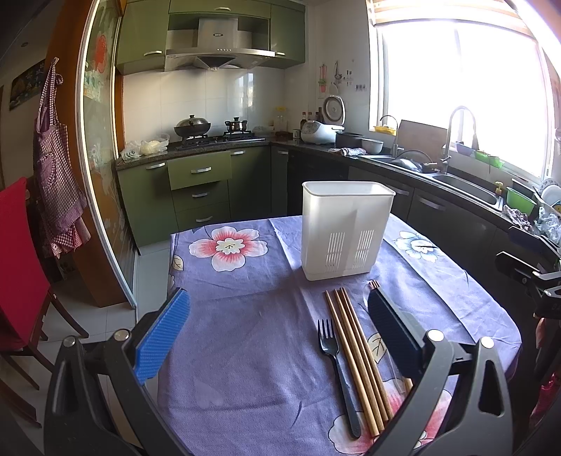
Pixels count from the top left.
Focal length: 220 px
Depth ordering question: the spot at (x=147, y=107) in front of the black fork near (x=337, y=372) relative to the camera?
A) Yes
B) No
B

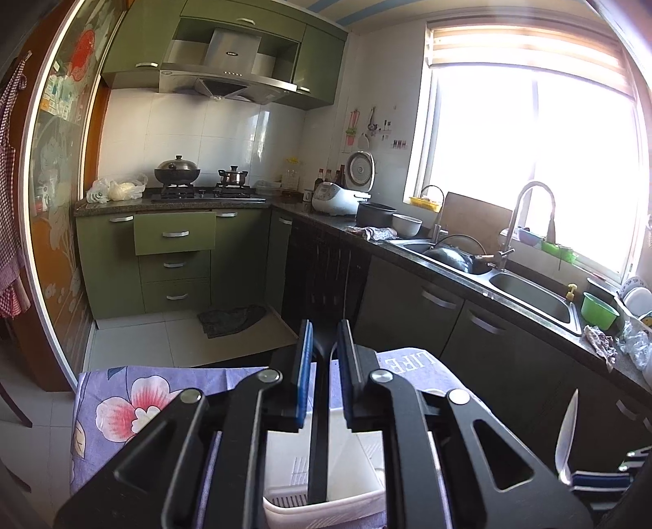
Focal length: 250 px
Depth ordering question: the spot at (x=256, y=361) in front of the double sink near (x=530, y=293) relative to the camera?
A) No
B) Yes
A

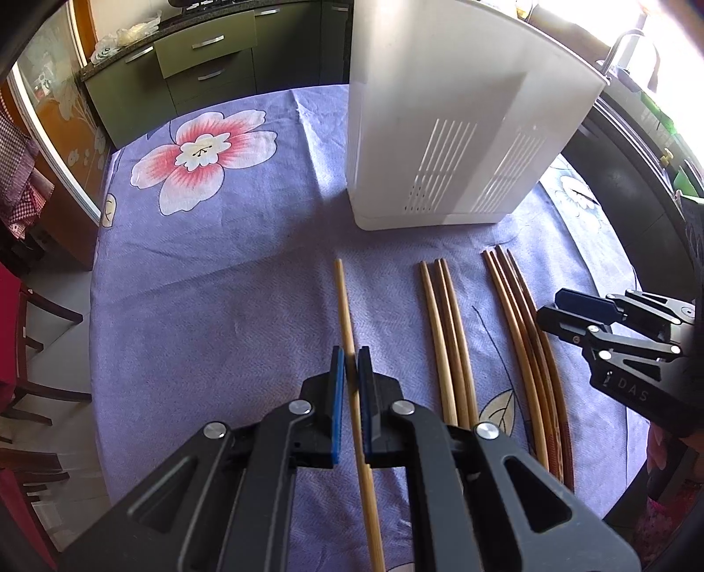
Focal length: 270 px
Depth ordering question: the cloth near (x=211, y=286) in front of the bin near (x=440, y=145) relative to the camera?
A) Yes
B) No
B

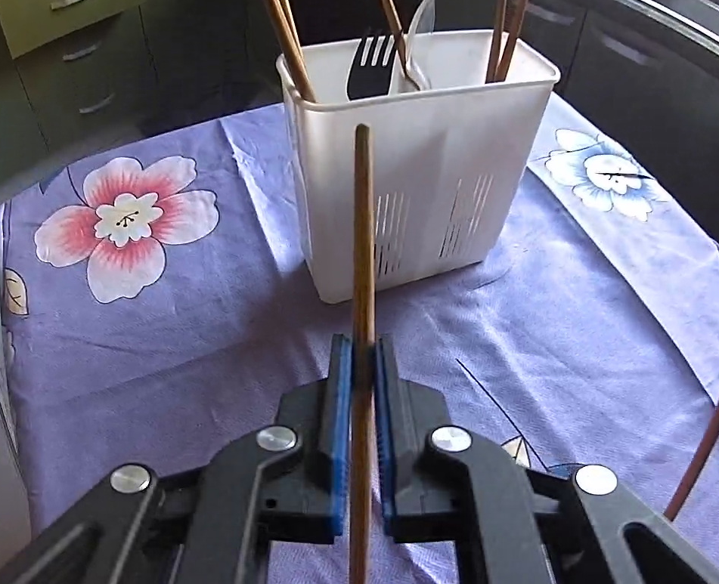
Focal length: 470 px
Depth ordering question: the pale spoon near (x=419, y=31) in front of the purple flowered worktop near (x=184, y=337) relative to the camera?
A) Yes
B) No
A

